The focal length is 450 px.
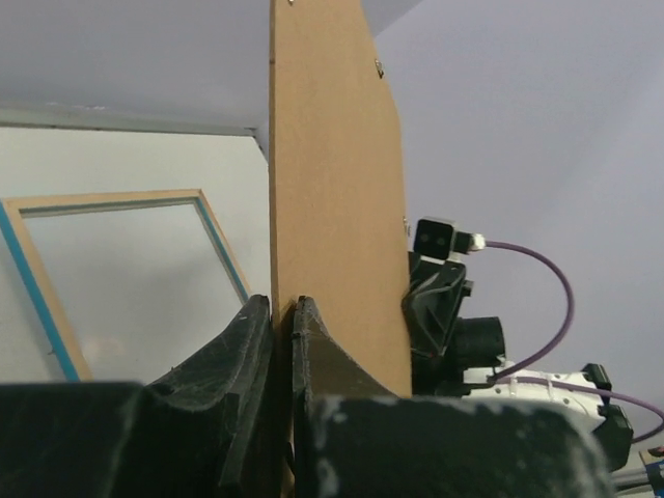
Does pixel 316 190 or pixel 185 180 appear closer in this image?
pixel 316 190

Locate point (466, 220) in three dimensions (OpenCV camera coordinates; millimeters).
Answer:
(280, -59, 964)

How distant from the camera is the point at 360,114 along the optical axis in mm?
268

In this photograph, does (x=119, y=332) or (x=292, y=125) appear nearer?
(x=292, y=125)

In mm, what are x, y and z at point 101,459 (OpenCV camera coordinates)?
(-16, 14, 29)

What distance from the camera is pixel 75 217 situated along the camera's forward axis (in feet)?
1.79

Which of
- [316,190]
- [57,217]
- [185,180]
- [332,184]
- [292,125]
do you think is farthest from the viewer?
[185,180]

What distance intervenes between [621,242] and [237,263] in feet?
2.35

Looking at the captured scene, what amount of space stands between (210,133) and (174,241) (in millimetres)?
333

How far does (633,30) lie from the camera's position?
811mm

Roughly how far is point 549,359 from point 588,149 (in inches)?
16.78

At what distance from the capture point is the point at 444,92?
3.059ft

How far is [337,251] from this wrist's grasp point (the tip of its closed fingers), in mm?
55

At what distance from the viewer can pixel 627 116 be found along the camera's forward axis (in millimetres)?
838

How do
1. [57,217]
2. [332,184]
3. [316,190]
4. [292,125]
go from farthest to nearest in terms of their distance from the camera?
[57,217], [332,184], [316,190], [292,125]

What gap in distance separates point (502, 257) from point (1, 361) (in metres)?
0.87

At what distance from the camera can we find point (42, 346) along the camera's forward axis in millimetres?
449

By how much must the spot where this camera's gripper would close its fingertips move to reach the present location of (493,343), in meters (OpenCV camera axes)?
(0.189, 0.084, 0.347)

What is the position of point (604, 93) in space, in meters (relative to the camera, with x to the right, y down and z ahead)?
(0.488, -0.279, 0.841)

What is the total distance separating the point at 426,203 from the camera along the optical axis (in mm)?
987

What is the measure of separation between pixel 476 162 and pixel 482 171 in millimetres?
23

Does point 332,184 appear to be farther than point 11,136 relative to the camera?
No

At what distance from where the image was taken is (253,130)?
1088 millimetres

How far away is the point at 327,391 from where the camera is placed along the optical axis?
0.07m

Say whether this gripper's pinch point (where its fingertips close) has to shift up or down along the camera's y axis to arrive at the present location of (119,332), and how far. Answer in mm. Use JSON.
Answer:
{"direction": "down", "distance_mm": 83}

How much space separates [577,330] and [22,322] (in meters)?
0.95

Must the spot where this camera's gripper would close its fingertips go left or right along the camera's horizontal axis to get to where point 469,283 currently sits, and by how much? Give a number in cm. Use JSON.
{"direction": "right", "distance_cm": 16.0}
